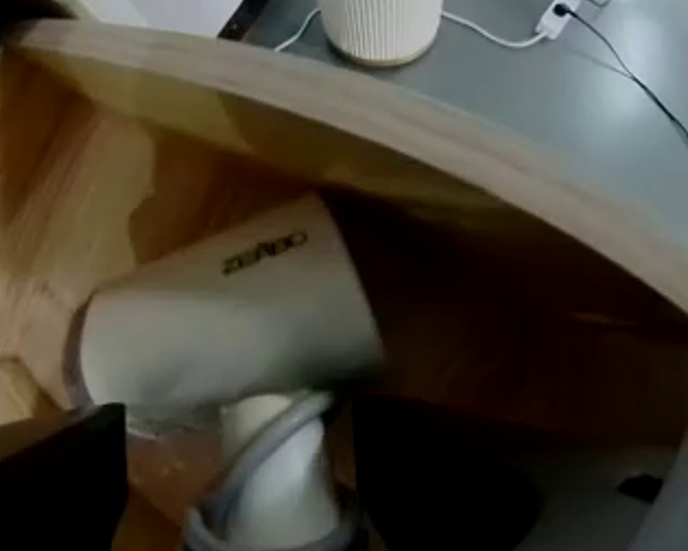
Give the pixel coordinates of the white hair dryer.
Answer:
[230,318]

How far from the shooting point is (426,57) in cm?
57.9

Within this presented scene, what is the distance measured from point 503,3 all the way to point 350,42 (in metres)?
0.389

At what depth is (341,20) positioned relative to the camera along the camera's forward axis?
1.637 feet

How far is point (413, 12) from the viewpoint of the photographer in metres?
0.475

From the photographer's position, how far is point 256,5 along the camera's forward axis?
2.037 ft

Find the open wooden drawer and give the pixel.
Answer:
(3, 230)

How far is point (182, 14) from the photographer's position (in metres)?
0.452

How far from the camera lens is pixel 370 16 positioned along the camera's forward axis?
473mm

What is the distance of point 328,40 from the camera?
594 mm

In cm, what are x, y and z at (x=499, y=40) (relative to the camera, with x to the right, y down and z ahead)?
(33.9, -45.5, 57.7)

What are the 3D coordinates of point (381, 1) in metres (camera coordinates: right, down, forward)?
(0.085, -0.433, 0.443)

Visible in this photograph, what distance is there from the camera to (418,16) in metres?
0.488
